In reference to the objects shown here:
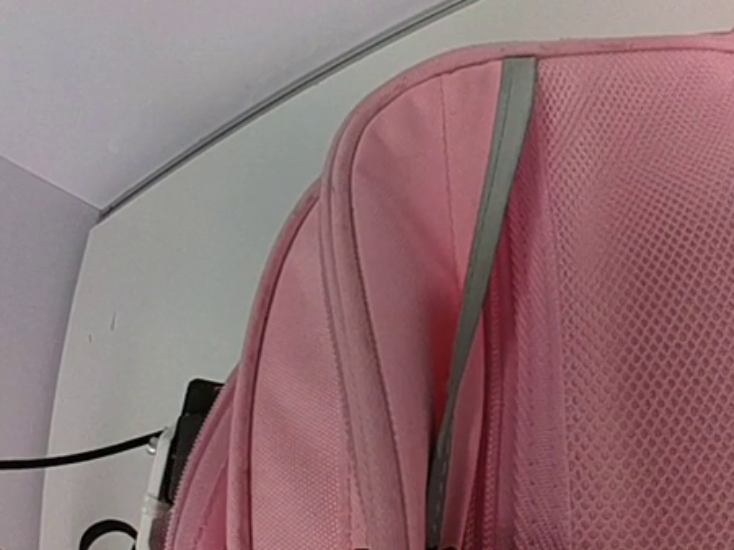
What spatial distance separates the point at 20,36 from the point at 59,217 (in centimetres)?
32.9

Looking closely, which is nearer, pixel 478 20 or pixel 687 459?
pixel 687 459

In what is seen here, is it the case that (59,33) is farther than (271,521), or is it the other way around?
(59,33)

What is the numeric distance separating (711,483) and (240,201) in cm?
50.0

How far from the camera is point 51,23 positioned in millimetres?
519

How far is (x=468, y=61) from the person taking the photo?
147mm

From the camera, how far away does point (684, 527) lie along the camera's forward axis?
127 millimetres

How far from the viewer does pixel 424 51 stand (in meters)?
0.471

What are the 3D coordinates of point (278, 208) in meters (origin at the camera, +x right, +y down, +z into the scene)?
(-0.082, -0.061, 0.509)

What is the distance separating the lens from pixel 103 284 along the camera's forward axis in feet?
2.297

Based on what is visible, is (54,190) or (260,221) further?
(54,190)

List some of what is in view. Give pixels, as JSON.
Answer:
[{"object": "grey strip", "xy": [477, 270]}]

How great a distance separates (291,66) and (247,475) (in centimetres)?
56.1

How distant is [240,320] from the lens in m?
0.482

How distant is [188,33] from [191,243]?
0.228 metres

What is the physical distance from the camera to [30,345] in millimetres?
701

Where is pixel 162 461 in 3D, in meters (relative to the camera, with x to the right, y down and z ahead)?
(-0.077, 0.068, 0.193)

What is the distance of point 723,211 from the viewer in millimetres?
160
